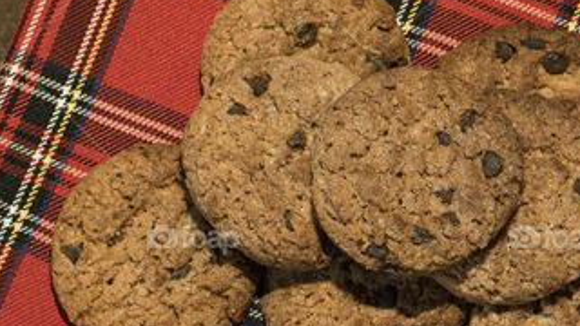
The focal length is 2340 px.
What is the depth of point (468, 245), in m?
0.61
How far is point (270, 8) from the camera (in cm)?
65.3
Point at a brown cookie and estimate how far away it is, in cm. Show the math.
Location: (414, 172)
Edges: (312, 172), (521, 169)
Size in pixels = sqrt((521 - 312)**2 + (172 - 169)**2) = 209 px
True size ~ 5.5 cm
Distance from the camera = focal length * true size / size in pixels = 2340 * 5.5 / 209 = 61.6 cm
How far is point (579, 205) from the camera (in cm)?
62.7
